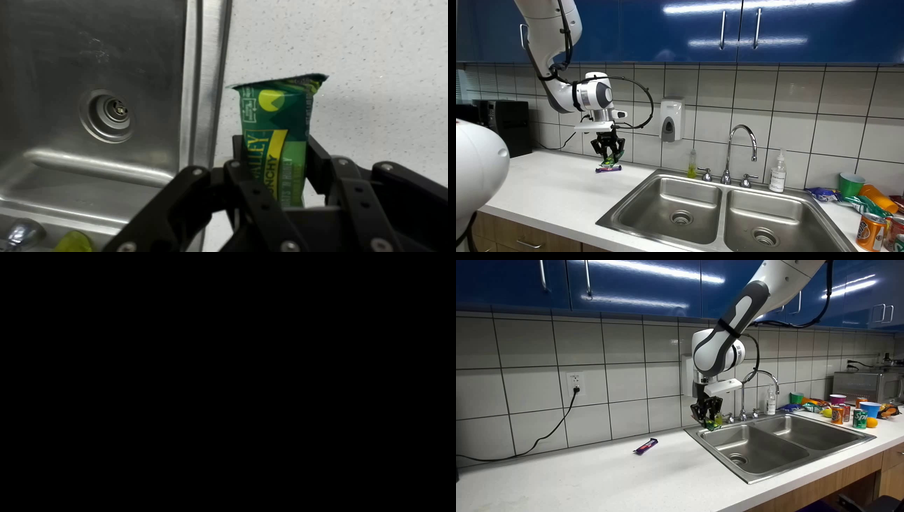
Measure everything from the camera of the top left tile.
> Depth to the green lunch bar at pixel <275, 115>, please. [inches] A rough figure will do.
Roughly 5 inches from the viewpoint.
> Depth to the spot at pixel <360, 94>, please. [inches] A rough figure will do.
Roughly 12 inches from the viewpoint.
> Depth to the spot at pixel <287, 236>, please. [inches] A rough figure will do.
Roughly 3 inches from the viewpoint.
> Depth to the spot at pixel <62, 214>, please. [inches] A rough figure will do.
Roughly 19 inches from the viewpoint.
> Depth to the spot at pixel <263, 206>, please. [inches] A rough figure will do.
Roughly 4 inches from the viewpoint.
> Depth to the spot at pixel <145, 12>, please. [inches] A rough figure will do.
Roughly 16 inches from the viewpoint.
